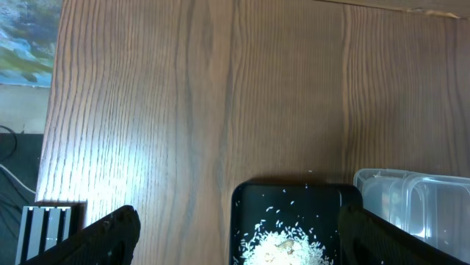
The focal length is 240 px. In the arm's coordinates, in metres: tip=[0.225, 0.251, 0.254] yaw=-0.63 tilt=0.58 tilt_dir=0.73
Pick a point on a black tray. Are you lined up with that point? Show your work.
Black tray: pixel (319, 199)
Spot straight below the gripper: (210, 175)
Gap right in the image ≈ 0.168 m
Gap up in the image ≈ -0.037 m
Image right, in the arm's axes = (cos(yaw), sin(yaw)) = (cos(-0.63), sin(-0.63)) = (0.808, -0.589)
Image up, in the arm's axes = (-sin(yaw), cos(yaw)) = (0.589, 0.808)
Move = gap right × image right + gap up × image up = 0.168 × (0.808, -0.589) + (-0.037) × (0.589, 0.808) = (0.114, -0.129) m
Goal = tip + move = (0.225, 0.251) + (0.114, -0.129) = (0.339, 0.122) m
Distance to move = √(0.114² + (-0.129)²) = 0.172 m
Lined up (within 0.02 m)? 0.172 ≥ 0.02, so no
